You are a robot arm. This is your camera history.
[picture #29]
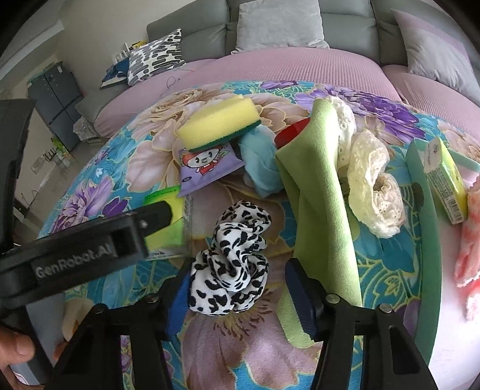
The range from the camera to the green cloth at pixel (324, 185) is 7.9cm.
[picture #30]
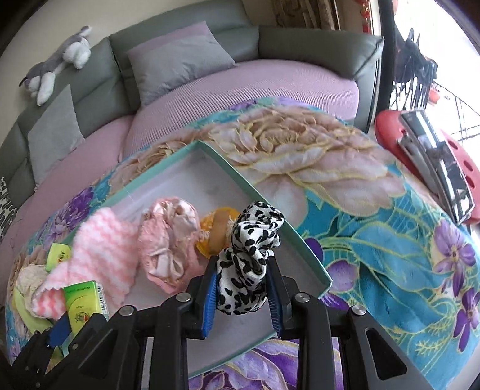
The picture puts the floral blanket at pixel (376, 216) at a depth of 14.1cm.
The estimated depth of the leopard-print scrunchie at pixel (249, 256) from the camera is 10.1cm.
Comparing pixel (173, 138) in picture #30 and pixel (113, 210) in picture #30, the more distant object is pixel (173, 138) in picture #30.
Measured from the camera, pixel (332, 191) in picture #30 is 17.2cm away.
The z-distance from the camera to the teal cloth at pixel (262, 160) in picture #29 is 14.7cm.
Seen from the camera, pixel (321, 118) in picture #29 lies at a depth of 8.2cm.
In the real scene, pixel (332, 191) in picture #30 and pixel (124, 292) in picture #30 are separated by 23.8cm, point to point.
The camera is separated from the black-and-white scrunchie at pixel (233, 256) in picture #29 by 9.5cm.
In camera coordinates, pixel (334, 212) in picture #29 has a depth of 7.5cm.
